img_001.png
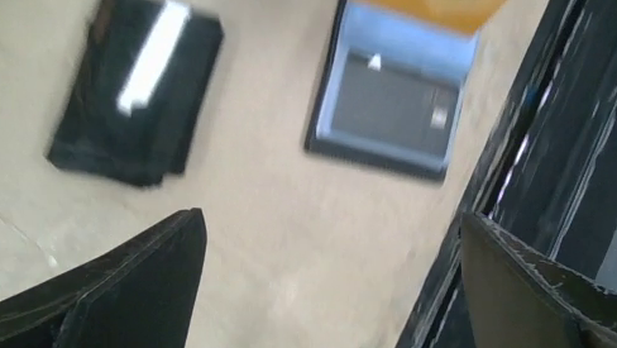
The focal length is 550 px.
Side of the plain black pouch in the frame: left.
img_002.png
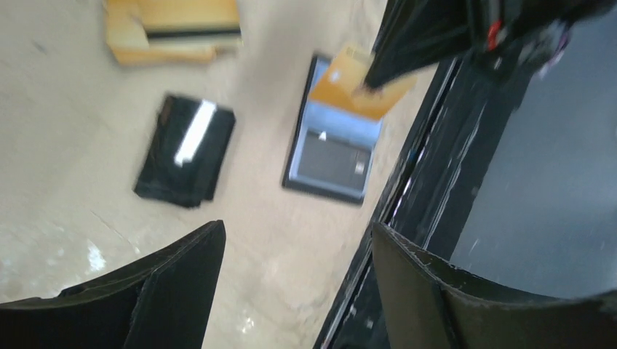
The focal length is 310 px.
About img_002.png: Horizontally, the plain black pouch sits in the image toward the left.
